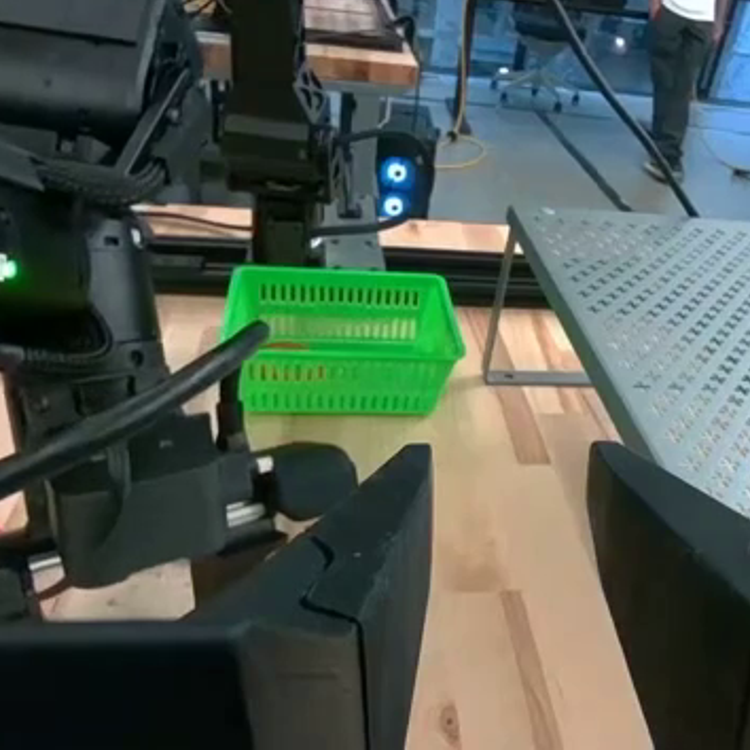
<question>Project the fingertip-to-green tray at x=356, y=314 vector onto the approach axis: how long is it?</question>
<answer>41.0 centimeters</answer>
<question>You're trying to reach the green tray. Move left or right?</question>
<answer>left</answer>
